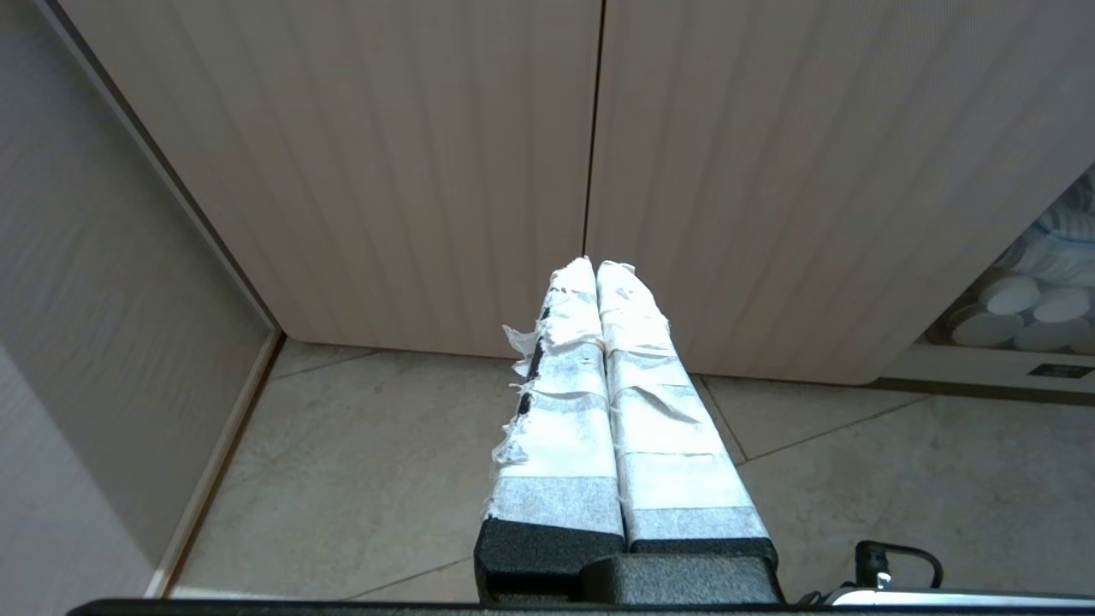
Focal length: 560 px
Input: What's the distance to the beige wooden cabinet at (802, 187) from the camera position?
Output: 509 mm.
